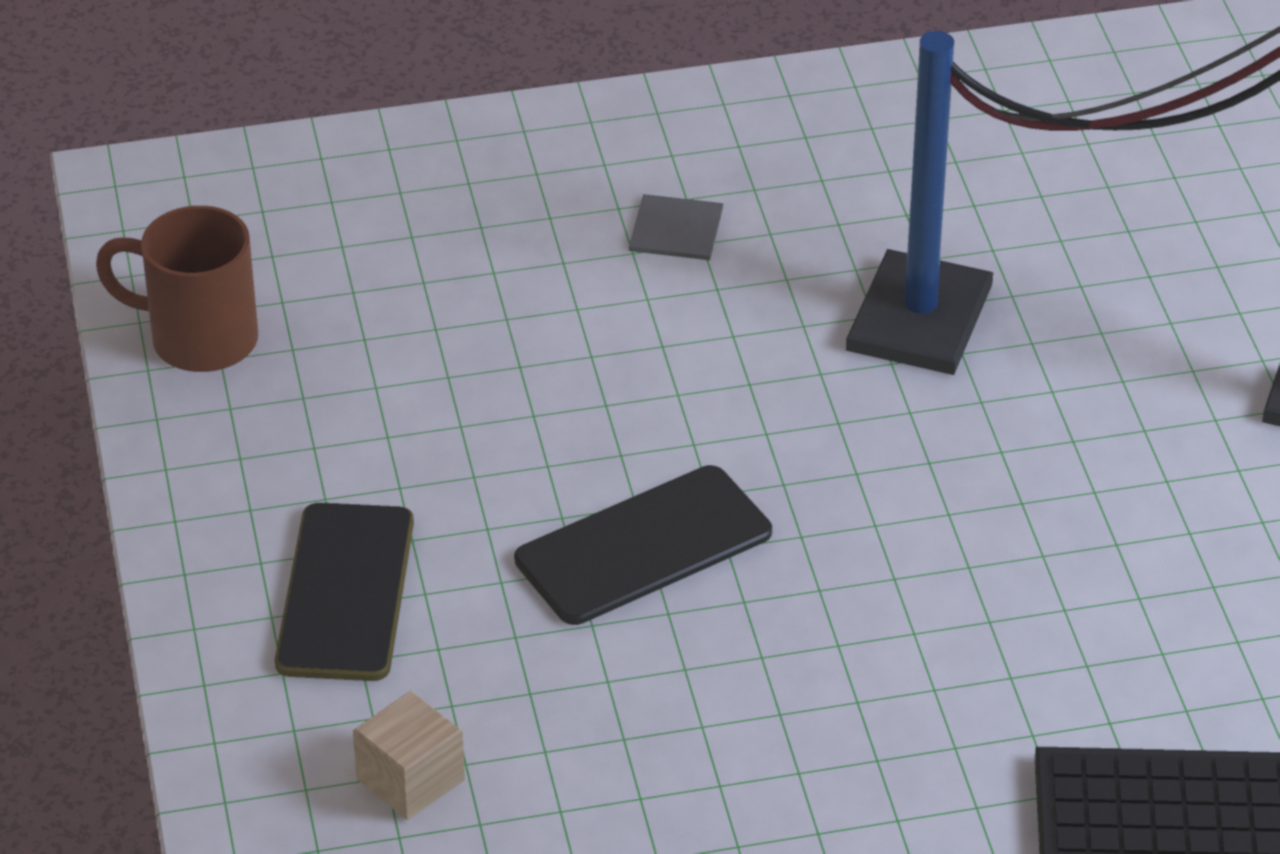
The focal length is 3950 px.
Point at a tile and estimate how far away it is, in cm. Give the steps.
Position in the image: (676, 227)
Edges: (635, 222), (716, 231)
Span in the image = sqrt((716 - 635)^2 + (231 - 222)^2) = 81 px
True span ≈ 5.5 cm
Distance = focal length * true span / span in the image = 3950 * 5.5 / 81 = 268.2 cm
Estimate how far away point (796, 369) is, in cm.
258.9
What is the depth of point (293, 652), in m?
2.395
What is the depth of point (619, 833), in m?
2.301
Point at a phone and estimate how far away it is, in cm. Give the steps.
Position in the image: (345, 592)
Edges: (289, 582), (401, 600)
Span in the image = sqrt((401 - 289)^2 + (600 - 582)^2) = 113 px
True span ≈ 7.1 cm
Distance = focal length * true span / span in the image = 3950 * 7.1 / 113 = 248.2 cm
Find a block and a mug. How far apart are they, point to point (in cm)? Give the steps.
Block: at (409, 755), depth ≈ 228.4 cm
Mug: at (192, 286), depth ≈ 253.7 cm
Gap in the image plane ≈ 31.9 cm
Depth gap = 253.7 - 228.4 = 25.3 cm
Straight-line distance = sqrt(gap in the image plane^2 + depth gap^2) = sqrt(31.9^2 + 25.3^2) = 40.7 cm
